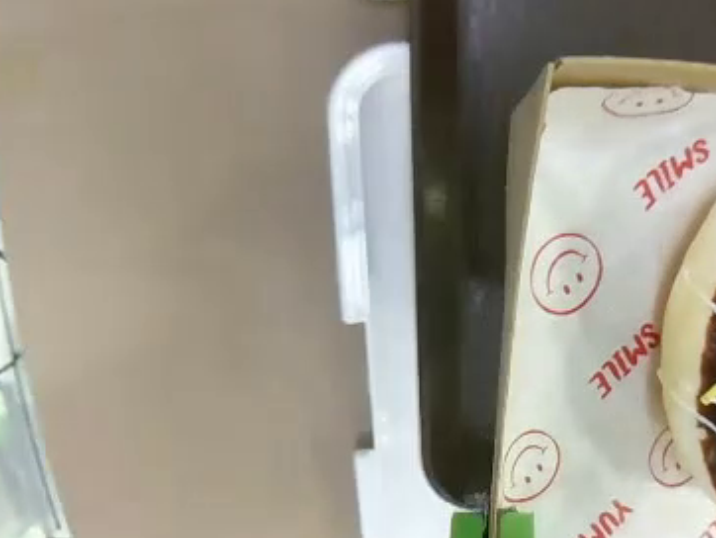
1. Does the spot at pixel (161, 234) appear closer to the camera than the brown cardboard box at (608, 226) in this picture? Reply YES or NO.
NO
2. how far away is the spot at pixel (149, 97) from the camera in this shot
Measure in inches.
18.6 in
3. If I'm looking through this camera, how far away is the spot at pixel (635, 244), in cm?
16.5 cm
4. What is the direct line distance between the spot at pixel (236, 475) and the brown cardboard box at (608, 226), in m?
0.441 m
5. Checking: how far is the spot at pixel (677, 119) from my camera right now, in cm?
16.1 cm
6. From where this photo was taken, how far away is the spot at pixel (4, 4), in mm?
457 mm
